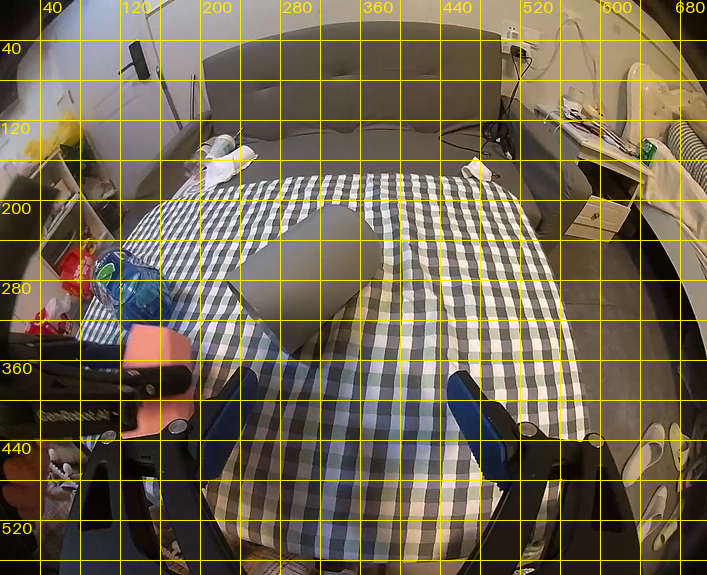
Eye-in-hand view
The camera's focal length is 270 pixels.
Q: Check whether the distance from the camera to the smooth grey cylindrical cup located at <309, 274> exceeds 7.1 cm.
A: Yes
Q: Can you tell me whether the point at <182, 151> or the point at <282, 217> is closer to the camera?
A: The point at <282, 217>
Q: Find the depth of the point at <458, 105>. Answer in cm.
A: About 75.1 cm
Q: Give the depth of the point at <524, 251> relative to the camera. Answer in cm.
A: About 23.9 cm
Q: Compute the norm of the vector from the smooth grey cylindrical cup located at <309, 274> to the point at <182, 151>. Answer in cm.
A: About 104.2 cm
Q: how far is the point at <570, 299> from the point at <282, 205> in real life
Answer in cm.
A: About 96.5 cm
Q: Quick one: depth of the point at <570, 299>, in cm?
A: About 74.4 cm
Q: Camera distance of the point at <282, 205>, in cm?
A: About 30.8 cm
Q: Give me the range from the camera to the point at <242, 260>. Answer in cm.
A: About 26.6 cm
